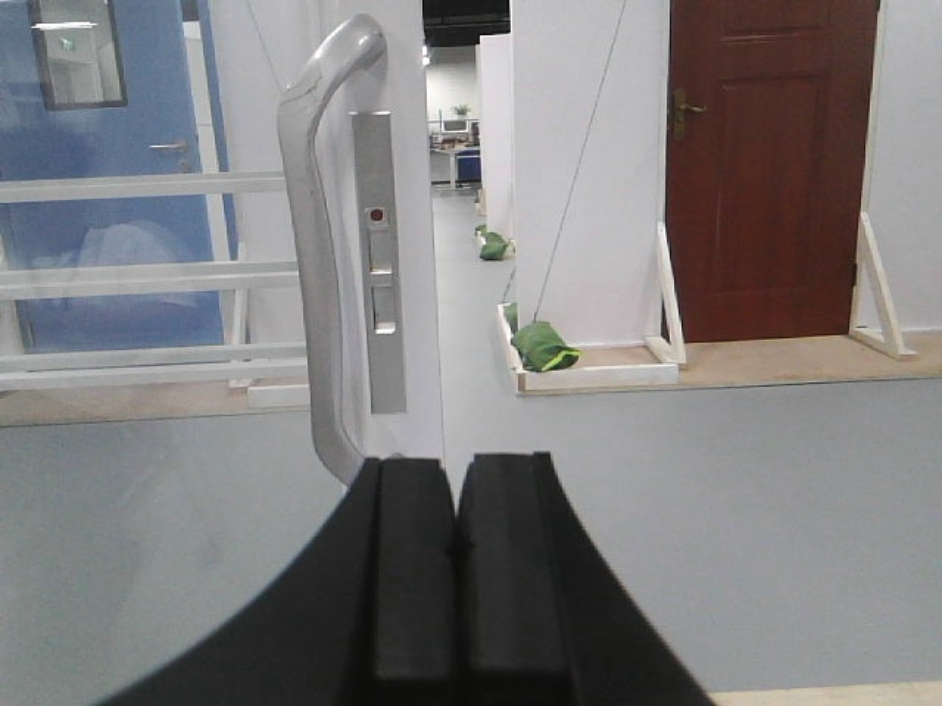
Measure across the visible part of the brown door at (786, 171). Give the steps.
Real span ~ 77.7 cm
Endpoints: (668, 168), (862, 173)
Span in pixels = sqrt((862 - 668)**2 + (173 - 168)**2) = 194 px
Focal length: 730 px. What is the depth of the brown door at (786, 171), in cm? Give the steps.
Distance = focal length * real span / span in pixels = 730 * 77.7 / 194 = 292.4 cm
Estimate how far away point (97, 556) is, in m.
0.584
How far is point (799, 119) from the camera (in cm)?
291.5
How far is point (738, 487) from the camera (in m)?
2.022
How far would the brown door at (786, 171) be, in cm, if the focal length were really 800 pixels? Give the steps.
Distance = focal length * real span / span in pixels = 800 * 77.7 / 194 = 320.4 cm
